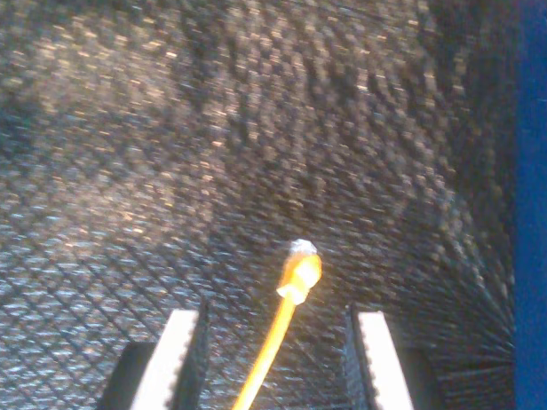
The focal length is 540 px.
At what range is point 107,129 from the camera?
0.248m

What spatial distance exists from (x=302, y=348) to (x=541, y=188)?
7.34 inches

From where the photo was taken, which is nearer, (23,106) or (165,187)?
(23,106)

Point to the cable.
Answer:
(283,322)

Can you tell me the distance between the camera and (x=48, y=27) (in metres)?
0.240

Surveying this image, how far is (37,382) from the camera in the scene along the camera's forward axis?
231 mm

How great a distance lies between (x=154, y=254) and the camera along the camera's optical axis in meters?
0.254

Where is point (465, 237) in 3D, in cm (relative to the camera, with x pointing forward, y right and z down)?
(32.5, 11.6, 1.9)

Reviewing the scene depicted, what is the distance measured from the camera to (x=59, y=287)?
0.237 m

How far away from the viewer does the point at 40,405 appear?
0.230 meters

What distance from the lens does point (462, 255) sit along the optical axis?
1.062 feet

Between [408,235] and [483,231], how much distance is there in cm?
5.5

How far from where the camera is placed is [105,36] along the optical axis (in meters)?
0.249

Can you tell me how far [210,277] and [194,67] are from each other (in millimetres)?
102

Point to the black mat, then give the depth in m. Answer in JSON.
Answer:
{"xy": [168, 171], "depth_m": 0.258}

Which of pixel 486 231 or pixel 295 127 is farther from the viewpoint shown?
pixel 486 231

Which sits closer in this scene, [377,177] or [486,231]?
[377,177]

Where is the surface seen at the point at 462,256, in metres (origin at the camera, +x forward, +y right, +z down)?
(0.324, 0.113, 0.031)

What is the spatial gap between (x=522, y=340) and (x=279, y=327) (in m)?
0.175
